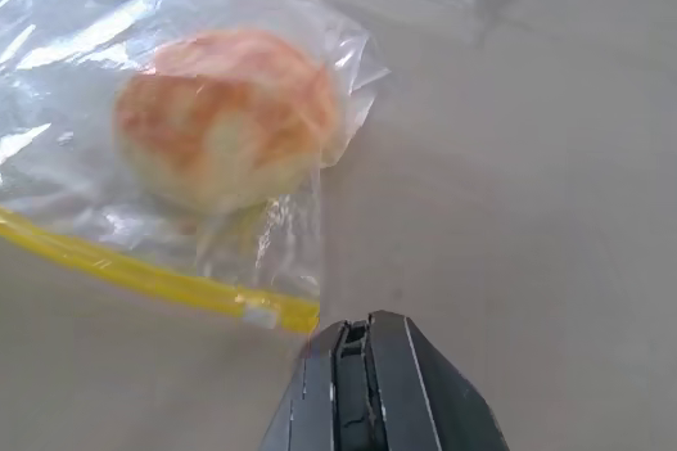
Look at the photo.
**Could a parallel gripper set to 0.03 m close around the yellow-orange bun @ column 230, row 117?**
no

